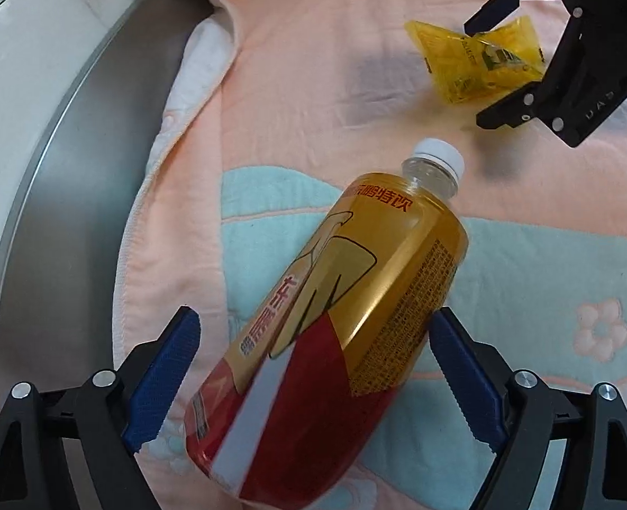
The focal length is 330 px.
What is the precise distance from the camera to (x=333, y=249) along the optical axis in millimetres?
121

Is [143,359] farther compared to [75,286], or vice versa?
[75,286]

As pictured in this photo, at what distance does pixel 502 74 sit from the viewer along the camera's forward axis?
15.5cm

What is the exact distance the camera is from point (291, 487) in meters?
0.096

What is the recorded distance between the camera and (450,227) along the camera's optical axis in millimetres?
119

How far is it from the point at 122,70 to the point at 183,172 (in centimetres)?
11.7

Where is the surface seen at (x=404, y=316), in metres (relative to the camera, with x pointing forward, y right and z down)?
(0.112, 0.032, 0.022)

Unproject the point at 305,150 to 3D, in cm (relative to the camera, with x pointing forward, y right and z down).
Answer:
(22.6, -0.6, -7.5)

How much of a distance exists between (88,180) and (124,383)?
174 mm

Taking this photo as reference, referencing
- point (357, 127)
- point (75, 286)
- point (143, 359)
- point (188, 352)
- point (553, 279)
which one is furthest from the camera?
point (357, 127)

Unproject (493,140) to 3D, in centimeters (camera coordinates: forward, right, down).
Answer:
(18.3, 12.0, -7.3)

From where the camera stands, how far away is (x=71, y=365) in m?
0.149

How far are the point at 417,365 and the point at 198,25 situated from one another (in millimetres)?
424

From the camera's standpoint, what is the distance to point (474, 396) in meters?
0.077

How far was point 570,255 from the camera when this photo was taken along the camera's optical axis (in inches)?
5.67

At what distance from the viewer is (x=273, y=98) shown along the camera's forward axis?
0.256 metres

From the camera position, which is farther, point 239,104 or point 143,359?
point 239,104

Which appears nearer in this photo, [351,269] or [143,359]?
[143,359]

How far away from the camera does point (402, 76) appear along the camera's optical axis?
22.3 centimetres

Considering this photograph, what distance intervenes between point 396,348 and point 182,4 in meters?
0.438

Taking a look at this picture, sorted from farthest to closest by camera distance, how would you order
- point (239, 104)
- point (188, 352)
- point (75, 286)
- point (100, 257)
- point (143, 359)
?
point (239, 104) → point (100, 257) → point (75, 286) → point (188, 352) → point (143, 359)

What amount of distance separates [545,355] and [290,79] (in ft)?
0.925

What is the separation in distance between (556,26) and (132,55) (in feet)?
1.362
